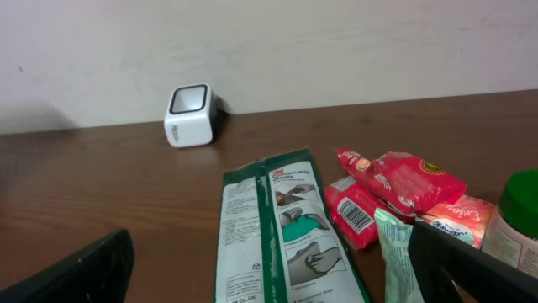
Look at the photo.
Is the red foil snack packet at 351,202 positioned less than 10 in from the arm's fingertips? Yes.
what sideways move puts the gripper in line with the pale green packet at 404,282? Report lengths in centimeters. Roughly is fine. My estimate is 11 cm to the right.
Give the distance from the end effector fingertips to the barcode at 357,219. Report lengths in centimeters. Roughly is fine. roughly 21 cm
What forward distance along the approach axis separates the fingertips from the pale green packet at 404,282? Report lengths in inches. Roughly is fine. 3 in in the pointing direction.
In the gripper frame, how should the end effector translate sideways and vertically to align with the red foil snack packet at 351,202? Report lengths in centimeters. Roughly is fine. Shift 9 cm to the right and 10 cm down.
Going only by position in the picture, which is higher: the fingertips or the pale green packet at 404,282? The fingertips are higher in the picture.
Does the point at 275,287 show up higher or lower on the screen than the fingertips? In the image, the point at 275,287 appears lower than the fingertips.
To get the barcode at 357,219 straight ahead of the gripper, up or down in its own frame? For pointing at the barcode at 357,219, the required vertical shift in gripper coordinates is down.
